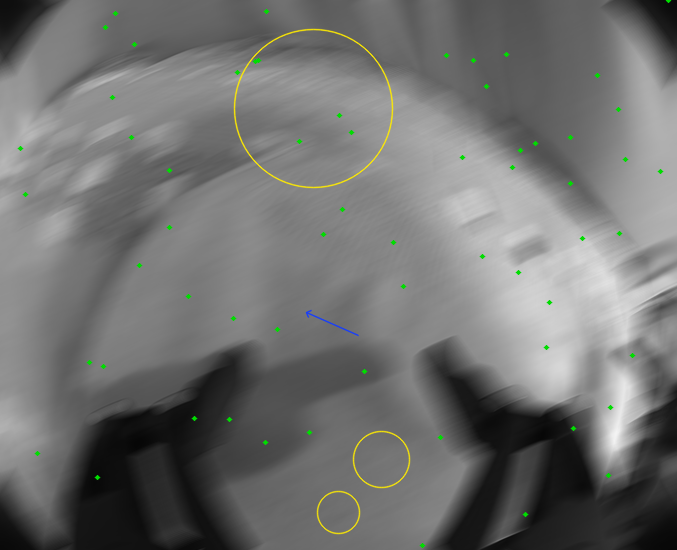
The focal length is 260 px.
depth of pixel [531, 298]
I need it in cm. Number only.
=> 19.8
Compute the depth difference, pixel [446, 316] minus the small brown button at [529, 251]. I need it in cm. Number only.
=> -5.4
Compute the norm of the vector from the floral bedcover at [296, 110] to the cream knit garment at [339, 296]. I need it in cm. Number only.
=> 17.9
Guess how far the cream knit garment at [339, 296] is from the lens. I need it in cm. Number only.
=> 13.9
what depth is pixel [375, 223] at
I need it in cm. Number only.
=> 16.7
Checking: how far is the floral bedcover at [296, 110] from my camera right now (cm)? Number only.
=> 20.1
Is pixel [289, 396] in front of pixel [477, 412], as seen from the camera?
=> no
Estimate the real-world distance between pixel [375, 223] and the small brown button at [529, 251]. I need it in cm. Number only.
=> 17.9
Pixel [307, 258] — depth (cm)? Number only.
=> 14.3
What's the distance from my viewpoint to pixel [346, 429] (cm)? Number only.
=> 11.0
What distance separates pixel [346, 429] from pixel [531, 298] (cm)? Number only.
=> 20.8
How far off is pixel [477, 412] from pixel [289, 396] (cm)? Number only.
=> 8.2
